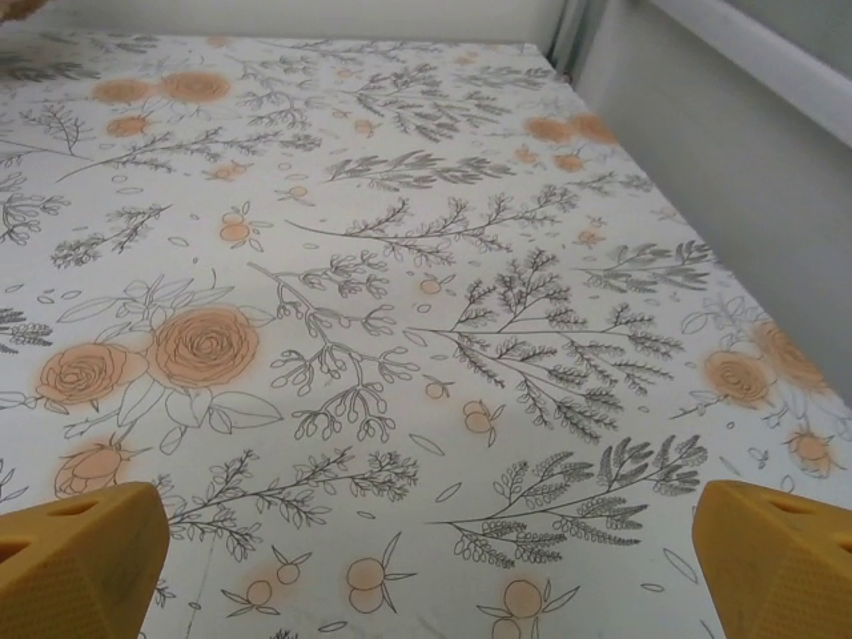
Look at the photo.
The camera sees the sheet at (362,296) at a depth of 9.0 inches.
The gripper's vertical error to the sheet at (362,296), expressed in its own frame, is 0.8 inches down.
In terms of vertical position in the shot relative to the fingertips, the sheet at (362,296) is further up.
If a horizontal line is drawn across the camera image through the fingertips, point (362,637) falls below it.
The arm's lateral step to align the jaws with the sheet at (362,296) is 1.1 inches left.
